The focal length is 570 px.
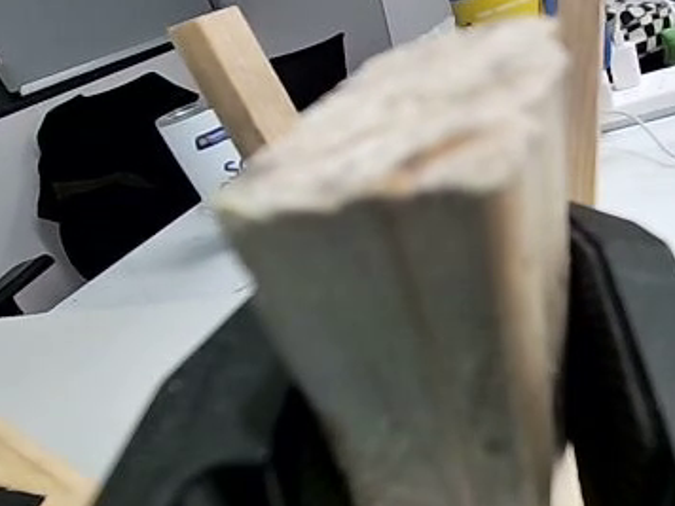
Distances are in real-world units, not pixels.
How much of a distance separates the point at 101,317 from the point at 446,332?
0.709 meters

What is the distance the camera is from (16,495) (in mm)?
162

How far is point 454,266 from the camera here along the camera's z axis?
0.172 feet

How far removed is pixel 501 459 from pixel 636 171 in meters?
0.505

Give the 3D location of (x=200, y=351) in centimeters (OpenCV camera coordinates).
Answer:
(-1.5, 1.1, 7.2)

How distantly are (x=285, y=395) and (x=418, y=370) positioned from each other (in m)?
0.015

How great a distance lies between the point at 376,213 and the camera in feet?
0.169

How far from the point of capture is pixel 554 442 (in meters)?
0.070

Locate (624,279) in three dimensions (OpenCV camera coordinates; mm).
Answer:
(33, 3, 63)

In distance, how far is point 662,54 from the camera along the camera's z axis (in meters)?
0.655

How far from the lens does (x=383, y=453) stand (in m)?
0.069

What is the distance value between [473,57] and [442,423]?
1.79 inches

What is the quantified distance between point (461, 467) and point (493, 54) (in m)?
0.051

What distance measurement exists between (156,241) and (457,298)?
89.3 centimetres

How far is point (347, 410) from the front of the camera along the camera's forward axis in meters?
0.066

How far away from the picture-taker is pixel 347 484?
0.076 meters

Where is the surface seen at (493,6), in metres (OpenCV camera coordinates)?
(0.132, -0.212, 0.465)

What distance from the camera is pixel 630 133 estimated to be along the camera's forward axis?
1.860 feet
